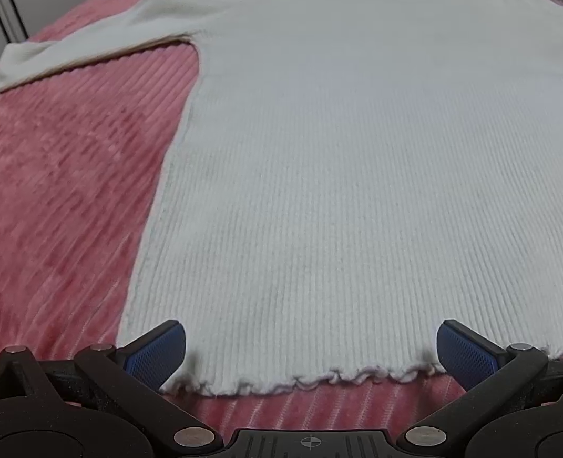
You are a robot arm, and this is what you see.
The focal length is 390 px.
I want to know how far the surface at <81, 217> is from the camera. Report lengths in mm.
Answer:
The surface at <81, 217> sits about 247 millimeters away.
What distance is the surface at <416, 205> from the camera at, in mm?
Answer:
The depth is 223 millimeters.
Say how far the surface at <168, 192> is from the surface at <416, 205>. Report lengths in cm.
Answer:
Looks like 15.4 centimeters.
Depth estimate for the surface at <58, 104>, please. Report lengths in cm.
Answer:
About 33.6 centimeters from the camera.
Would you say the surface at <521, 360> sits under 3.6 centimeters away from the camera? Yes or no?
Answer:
no
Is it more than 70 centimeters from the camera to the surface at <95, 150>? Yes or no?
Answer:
no
